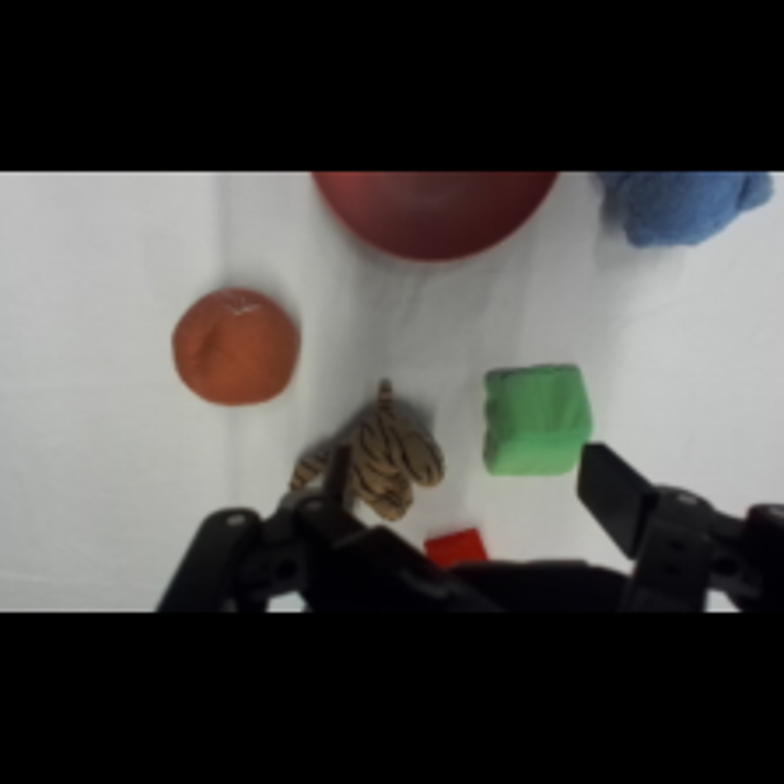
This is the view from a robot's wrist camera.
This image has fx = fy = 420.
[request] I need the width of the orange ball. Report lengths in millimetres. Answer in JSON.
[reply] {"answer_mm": 92}
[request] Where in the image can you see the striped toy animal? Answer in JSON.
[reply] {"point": [372, 463]}
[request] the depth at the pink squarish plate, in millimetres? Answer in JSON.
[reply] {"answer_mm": null}
